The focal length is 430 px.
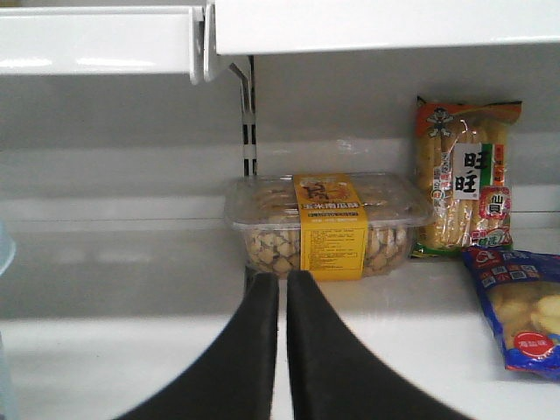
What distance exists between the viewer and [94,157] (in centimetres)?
61.2

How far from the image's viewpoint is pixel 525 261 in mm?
480

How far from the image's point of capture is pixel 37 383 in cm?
38.6

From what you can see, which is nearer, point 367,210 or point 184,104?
point 367,210

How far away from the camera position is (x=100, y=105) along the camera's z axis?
586mm

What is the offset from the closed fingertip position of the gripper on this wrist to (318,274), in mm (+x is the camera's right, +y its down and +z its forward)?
(44, 61, 381)

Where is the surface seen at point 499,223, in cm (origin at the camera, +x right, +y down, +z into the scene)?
(27.3, 3.4, 54.4)

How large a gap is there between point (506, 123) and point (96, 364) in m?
0.54

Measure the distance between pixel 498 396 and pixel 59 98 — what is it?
0.60 meters

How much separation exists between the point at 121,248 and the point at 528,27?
1.776ft

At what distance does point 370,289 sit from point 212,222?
10.25 inches

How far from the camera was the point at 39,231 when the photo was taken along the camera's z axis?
25.42 inches

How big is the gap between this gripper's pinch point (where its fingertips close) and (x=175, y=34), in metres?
0.15

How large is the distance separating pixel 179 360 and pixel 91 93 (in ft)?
1.22

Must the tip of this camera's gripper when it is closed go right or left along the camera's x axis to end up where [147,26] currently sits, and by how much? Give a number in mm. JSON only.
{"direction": "left", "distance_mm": 65}

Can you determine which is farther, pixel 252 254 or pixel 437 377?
pixel 252 254

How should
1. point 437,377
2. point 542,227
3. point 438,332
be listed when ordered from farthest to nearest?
1. point 542,227
2. point 438,332
3. point 437,377

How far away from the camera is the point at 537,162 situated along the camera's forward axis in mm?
608

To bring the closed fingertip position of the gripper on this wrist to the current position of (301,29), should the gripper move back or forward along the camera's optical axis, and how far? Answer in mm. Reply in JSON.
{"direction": "forward", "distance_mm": 80}

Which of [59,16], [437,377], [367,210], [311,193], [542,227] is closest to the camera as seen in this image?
[59,16]

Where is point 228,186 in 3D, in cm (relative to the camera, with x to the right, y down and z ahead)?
(-7.3, -1.4, 62.8)

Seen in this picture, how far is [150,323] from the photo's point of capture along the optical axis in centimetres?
45.7

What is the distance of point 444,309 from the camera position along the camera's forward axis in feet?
1.52

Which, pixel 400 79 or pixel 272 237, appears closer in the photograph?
pixel 272 237

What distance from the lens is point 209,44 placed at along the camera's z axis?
0.21m

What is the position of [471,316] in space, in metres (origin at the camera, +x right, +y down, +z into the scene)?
(0.198, 0.124, 0.451)

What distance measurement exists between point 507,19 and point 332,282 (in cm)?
36.4
